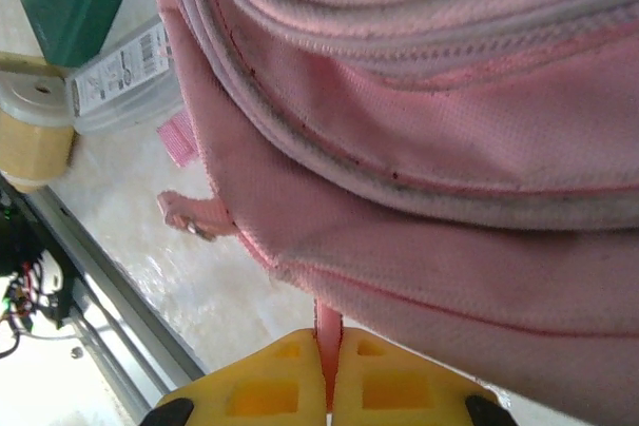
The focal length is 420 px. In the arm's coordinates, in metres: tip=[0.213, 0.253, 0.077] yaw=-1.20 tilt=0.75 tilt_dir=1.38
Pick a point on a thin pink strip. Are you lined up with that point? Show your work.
Thin pink strip: pixel (328, 322)
Spot straight below the gripper: (441, 284)
Offset right in the picture ≈ 0.005 m (measured in the arm's xy plane; from this camera angle, the point appears left of the landing spot)
Offset up in the picture ≈ 0.011 m (measured in the arm's xy plane; from this camera angle, the point appears below the landing spot)
Picture right, in the arm's axes = (cos(yaw), sin(yaw)) = (cos(-1.20), sin(-1.20)) = (0.362, -0.932)
Picture up, in the arm's axes = (-sin(yaw), cos(yaw)) = (0.932, 0.362)
Move = offset right × picture right + offset up × picture up = 0.005 × (0.362, -0.932) + 0.011 × (0.932, 0.362) = (0.012, -0.001) m
New position = tip + move = (0.213, 0.253) + (0.012, -0.001) = (0.225, 0.252) m
Length of the move = √(0.012² + (-0.001)²) = 0.012 m
Lined up (within 0.02 m)? 0.012 < 0.02, so yes
